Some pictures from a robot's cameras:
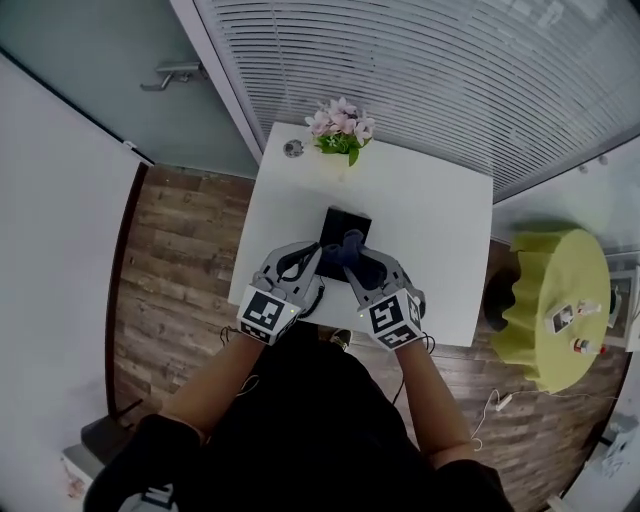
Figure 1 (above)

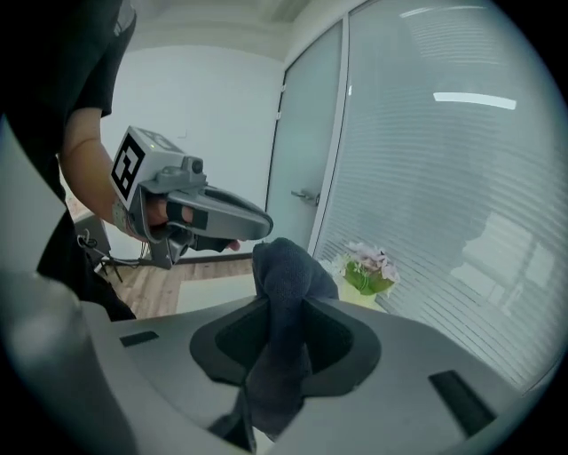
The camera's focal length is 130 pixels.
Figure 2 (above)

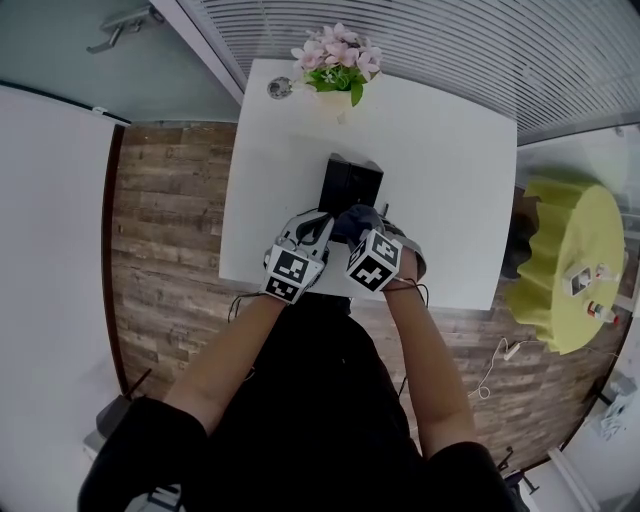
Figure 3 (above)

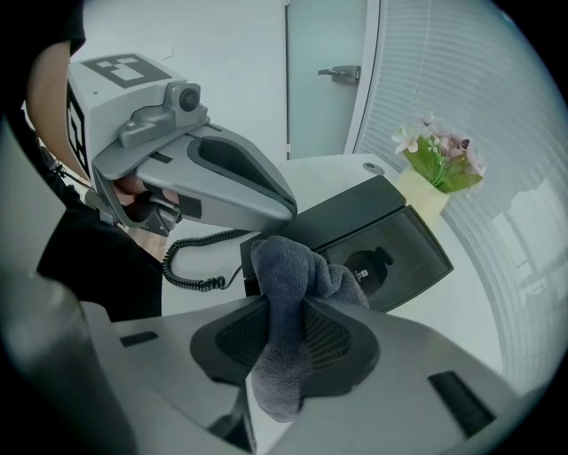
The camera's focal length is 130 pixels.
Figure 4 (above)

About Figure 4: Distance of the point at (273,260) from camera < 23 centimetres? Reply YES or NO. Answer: YES.
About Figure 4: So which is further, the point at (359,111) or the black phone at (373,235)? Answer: The point at (359,111).
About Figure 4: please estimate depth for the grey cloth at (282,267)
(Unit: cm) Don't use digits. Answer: Ten centimetres.
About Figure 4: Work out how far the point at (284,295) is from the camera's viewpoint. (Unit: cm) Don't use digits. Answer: Ten centimetres.
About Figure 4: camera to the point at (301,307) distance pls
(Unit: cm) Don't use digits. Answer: Ten centimetres.
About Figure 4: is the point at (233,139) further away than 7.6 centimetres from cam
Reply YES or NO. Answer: YES.
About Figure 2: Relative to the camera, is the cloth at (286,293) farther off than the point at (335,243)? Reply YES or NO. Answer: NO.
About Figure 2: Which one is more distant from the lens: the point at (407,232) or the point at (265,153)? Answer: The point at (265,153).
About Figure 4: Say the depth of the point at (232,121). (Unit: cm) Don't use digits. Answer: Ninety-eight centimetres.
